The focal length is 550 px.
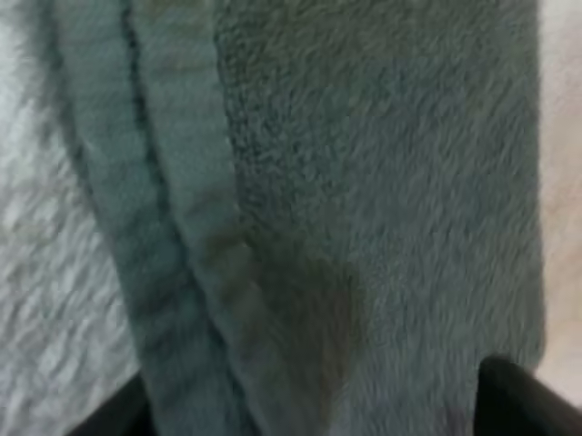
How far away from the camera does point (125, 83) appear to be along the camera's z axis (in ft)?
0.275

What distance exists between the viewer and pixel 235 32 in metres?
0.096

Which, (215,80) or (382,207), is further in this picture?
(382,207)

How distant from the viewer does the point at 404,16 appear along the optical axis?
13.9 cm

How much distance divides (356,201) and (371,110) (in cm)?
2.0

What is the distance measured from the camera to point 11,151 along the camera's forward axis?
91 mm

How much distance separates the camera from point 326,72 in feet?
0.363

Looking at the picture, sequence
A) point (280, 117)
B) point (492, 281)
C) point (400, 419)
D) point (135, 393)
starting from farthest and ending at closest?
point (492, 281), point (400, 419), point (280, 117), point (135, 393)

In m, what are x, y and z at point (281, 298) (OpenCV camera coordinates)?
(-0.004, 0.015, 0.115)

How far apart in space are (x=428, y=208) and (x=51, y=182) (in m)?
0.091

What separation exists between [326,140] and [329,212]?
0.051ft

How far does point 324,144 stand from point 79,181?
0.047 metres

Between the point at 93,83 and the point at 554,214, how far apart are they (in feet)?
0.649

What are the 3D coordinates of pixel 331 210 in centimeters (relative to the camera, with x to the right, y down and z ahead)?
(0.6, -0.4, 11.9)

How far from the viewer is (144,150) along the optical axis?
0.285 ft

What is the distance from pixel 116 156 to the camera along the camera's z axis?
0.276 feet

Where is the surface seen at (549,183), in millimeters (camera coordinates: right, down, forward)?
(91, -16, 206)

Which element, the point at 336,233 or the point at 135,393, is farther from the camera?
the point at 336,233

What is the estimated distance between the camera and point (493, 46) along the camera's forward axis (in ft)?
0.496

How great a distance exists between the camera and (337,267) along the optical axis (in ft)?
0.408

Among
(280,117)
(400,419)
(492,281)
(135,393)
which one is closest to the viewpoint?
(135,393)

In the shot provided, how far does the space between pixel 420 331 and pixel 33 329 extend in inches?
3.85

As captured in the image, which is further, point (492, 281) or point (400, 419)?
point (492, 281)
